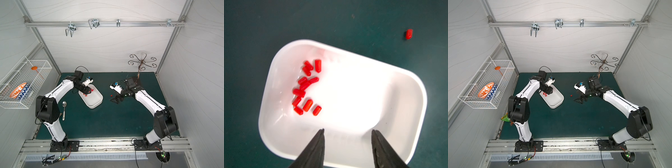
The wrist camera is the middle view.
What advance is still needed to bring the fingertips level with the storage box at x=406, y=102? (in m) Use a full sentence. Measured along the approach axis, the fingertips are short of the storage box at x=406, y=102 by 0.093 m.
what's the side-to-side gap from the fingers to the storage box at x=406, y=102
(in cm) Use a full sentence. For the fingers to line up with the storage box at x=406, y=102, the hand should shift 11.5 cm right.
